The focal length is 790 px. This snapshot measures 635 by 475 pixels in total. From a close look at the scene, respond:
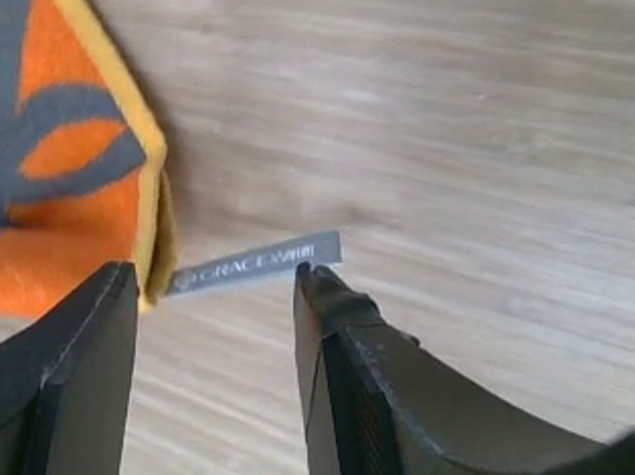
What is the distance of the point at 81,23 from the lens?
27.0 cm

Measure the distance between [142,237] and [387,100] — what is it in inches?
3.94

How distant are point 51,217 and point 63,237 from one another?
15 mm

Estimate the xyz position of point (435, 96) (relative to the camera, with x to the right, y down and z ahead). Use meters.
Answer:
(0.034, -0.041, 0.231)

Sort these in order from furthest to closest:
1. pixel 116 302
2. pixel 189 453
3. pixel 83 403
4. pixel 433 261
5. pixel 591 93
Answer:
pixel 189 453 → pixel 433 261 → pixel 591 93 → pixel 116 302 → pixel 83 403

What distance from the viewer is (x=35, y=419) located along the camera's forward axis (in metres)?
0.076

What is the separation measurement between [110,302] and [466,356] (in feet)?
0.520

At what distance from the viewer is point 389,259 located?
254 millimetres

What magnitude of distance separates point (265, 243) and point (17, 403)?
195 mm

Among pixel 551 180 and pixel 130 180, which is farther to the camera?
pixel 130 180

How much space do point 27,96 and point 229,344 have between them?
0.121 meters

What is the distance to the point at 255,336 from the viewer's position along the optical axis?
28.6cm

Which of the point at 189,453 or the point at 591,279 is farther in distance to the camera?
the point at 189,453

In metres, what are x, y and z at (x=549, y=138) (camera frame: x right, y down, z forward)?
(0.062, -0.027, 0.222)

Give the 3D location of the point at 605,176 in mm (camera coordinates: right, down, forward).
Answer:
(76, -16, 219)

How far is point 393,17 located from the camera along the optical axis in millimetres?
229

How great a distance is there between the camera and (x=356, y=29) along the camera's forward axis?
0.234 metres

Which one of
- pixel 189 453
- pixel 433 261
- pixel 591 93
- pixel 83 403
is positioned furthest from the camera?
pixel 189 453

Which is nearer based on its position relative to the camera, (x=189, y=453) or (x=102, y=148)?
(x=102, y=148)

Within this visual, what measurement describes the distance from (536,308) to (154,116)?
141mm

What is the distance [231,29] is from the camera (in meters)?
0.252

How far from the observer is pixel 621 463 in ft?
0.122

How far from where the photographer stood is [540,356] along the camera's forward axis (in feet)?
0.796
